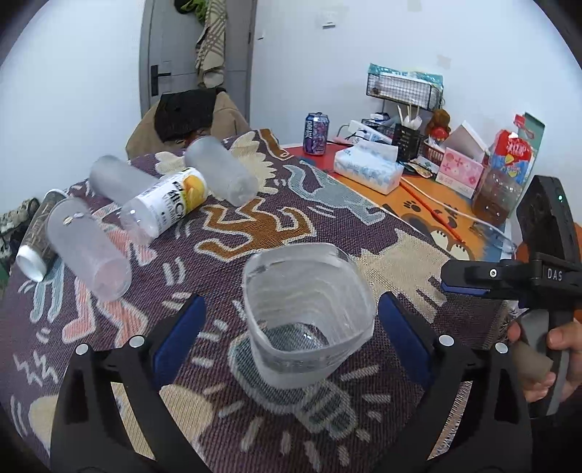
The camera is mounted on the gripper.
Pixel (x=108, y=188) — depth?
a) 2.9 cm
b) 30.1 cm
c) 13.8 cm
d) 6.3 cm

b

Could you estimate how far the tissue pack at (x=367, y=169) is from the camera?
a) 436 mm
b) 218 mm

a

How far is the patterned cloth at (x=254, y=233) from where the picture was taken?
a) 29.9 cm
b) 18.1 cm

a

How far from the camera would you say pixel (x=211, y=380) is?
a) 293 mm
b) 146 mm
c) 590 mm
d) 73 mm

b

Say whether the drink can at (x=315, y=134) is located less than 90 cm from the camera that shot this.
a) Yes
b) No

a

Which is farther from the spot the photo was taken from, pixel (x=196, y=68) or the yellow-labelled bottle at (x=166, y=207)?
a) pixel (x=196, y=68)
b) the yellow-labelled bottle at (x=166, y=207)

a

